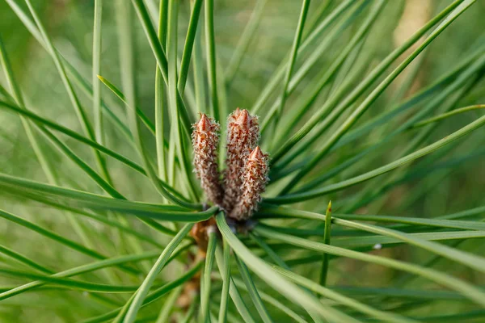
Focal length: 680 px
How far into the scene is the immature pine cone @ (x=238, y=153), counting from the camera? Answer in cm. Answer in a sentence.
Along the camera's viewing axis, the immature pine cone @ (x=238, y=153) is 17.2 cm out.
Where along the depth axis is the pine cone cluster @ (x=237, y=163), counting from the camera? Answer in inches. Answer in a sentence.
Seen from the camera, the pine cone cluster @ (x=237, y=163) lies at a depth of 6.8 in.
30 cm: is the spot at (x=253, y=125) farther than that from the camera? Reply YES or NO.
NO
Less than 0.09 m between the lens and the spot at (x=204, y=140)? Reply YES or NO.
NO
